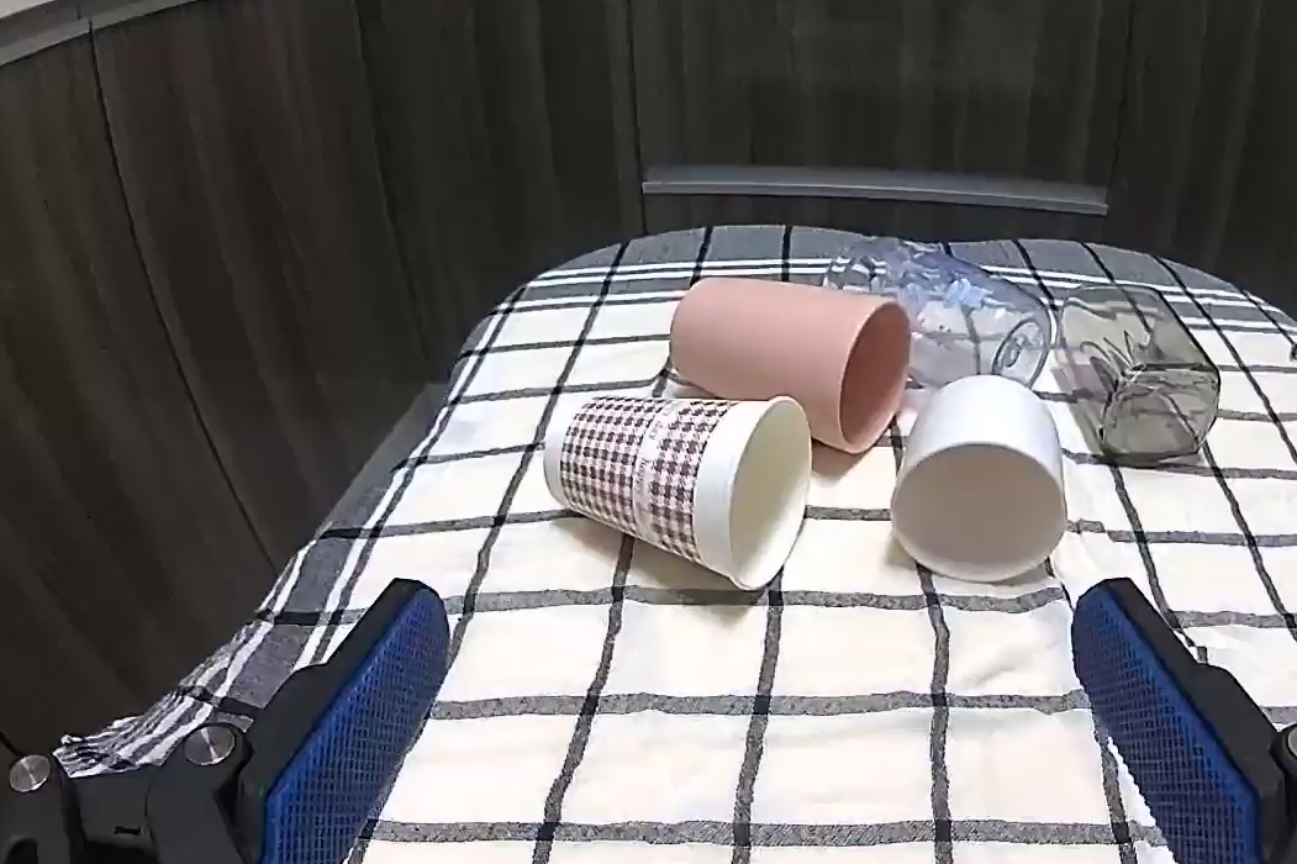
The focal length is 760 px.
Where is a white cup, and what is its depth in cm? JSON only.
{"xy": [977, 499], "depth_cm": 26.8}
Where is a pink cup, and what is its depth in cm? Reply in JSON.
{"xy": [744, 337], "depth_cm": 35.1}
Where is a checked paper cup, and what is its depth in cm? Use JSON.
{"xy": [710, 481], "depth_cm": 25.4}
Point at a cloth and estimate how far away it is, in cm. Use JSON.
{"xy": [813, 855], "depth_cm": 18.9}
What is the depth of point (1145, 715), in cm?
8.2
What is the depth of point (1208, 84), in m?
0.751
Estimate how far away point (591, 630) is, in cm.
26.4
